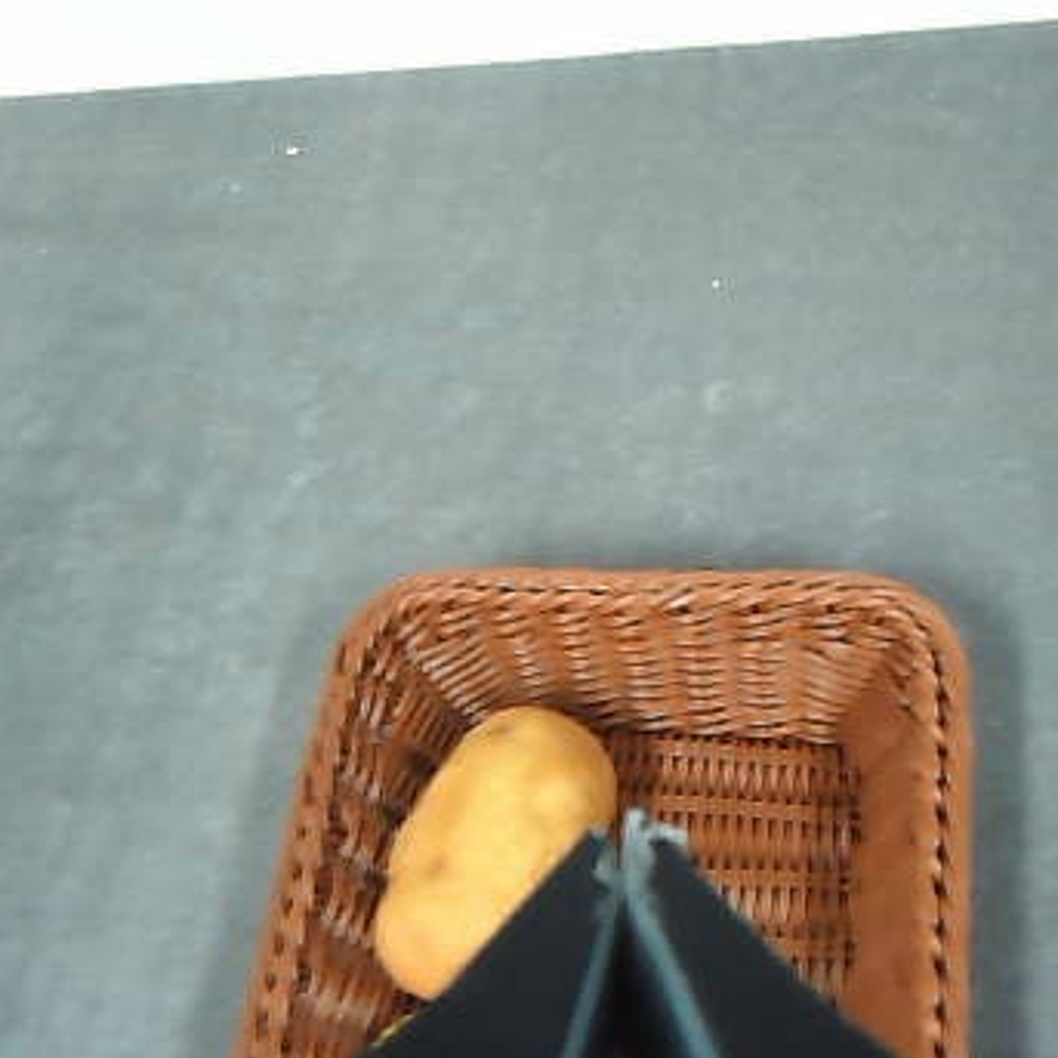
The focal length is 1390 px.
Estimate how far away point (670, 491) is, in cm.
51.3
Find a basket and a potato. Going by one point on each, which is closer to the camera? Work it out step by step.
Basket: at (781, 714), depth ≈ 44.3 cm
Potato: at (513, 797), depth ≈ 39.3 cm
Depths: 39.3 < 44.3
Closer to the camera: potato
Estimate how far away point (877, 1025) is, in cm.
38.3
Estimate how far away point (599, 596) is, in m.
0.421
